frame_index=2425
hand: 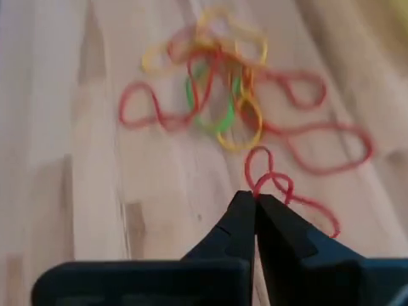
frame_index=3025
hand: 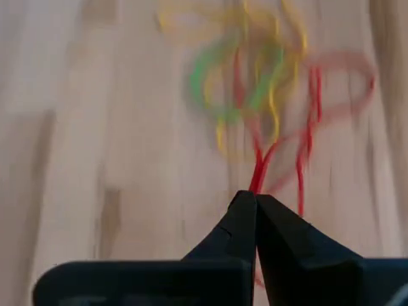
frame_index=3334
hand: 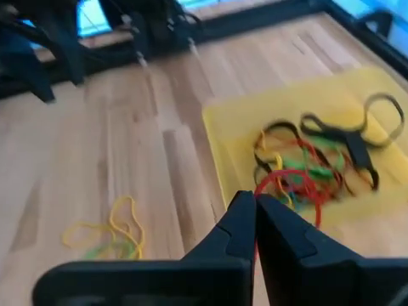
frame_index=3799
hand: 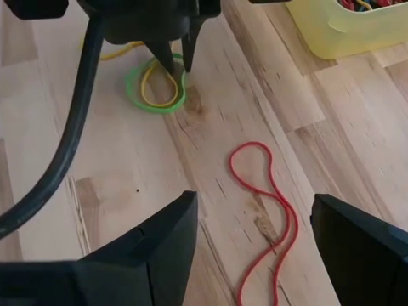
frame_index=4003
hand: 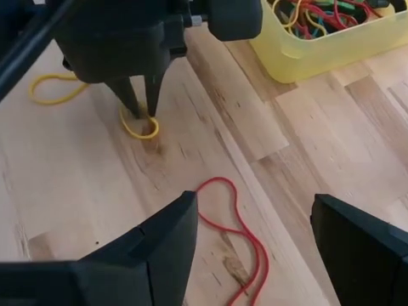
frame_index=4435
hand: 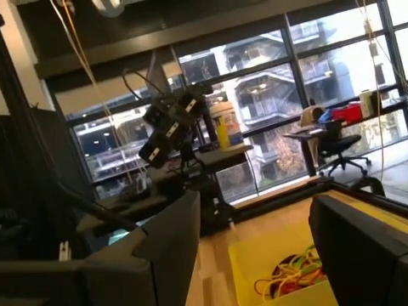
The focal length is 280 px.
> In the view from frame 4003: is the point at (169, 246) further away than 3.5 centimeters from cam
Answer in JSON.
{"value": true}
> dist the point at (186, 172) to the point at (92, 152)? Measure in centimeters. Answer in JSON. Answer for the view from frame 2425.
{"value_cm": 8.7}
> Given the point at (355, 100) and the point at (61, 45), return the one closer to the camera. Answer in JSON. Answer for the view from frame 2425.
{"value": "point at (355, 100)"}
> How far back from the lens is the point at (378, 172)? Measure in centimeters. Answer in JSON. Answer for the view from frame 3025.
{"value_cm": 14.5}
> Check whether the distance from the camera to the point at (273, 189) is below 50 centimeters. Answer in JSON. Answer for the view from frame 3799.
{"value": true}
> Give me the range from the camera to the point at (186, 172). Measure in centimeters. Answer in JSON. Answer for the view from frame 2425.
{"value_cm": 20.5}
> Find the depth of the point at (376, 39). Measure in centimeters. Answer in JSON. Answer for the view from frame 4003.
{"value_cm": 25.1}
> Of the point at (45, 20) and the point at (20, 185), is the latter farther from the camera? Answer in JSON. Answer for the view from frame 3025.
{"value": false}
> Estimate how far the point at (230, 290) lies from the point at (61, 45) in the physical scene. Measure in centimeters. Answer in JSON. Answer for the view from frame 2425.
{"value_cm": 32.9}
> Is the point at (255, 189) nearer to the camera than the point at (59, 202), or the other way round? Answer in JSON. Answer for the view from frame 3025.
{"value": "point at (255, 189)"}
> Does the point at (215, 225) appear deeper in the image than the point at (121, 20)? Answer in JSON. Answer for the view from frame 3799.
{"value": true}
